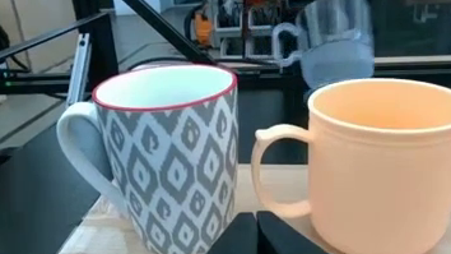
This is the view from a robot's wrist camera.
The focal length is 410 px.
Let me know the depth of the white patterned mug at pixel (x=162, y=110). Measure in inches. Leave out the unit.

8.1

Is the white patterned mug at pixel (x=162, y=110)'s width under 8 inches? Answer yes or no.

Yes.

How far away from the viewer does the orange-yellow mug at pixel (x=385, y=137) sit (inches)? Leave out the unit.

7.7

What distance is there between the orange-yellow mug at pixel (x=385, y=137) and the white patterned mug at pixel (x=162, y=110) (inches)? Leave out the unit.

4.3

